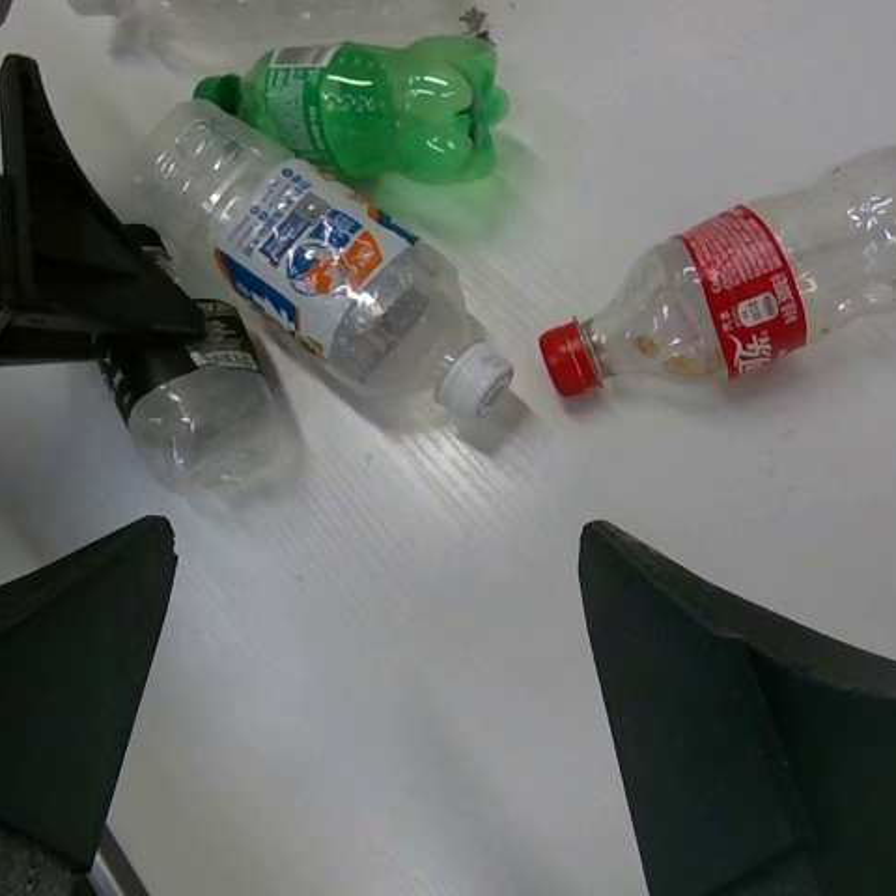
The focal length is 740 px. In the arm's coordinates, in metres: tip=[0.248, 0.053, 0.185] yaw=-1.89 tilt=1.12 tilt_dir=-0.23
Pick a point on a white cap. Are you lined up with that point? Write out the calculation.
White cap: pixel (478, 378)
Spot straight below the gripper: (463, 583)
Gap right in the picture ≈ 0.013 m
Gap up in the picture ≈ 0.077 m
Picture right, in the arm's axes = (cos(yaw), sin(yaw)) = (cos(-1.89), sin(-1.89)) = (-0.314, -0.949)
Picture up, in the arm's axes = (-sin(yaw), cos(yaw)) = (0.949, -0.314)
Move = gap right × picture right + gap up × picture up = 0.013 × (-0.314, -0.949) + 0.077 × (0.949, -0.314) = (0.069, -0.037) m
New position = tip + move = (0.248, 0.053) + (0.069, -0.037) = (0.317, 0.016) m
Length of the move = √(0.069² + (-0.037)²) = 0.078 m
Lined up (within 0.02 m)? 0.078 ≥ 0.02, so no
